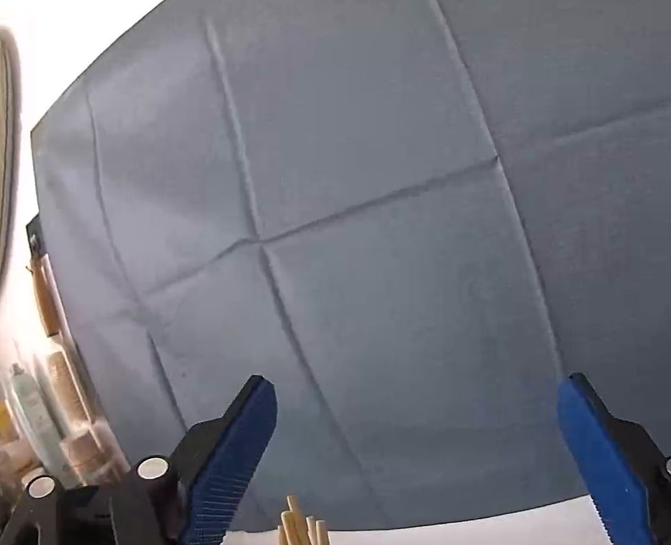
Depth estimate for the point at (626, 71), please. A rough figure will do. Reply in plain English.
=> Around 237 mm.
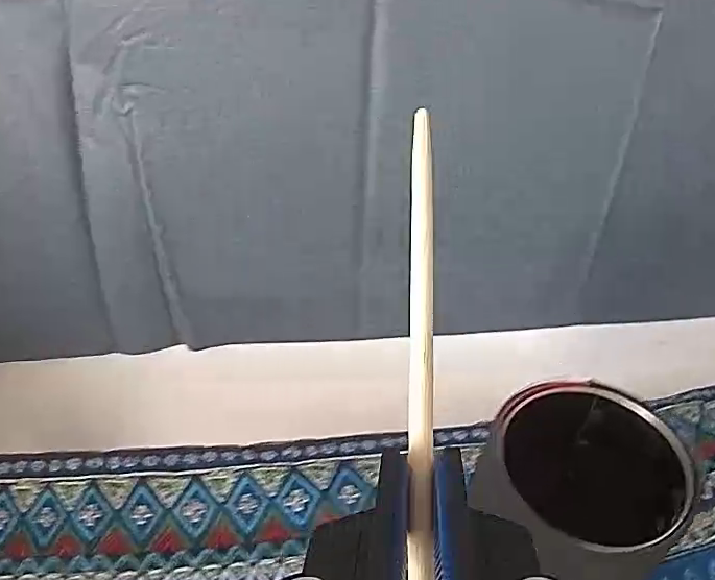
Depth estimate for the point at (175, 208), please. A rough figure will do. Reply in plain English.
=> Around 448 mm.
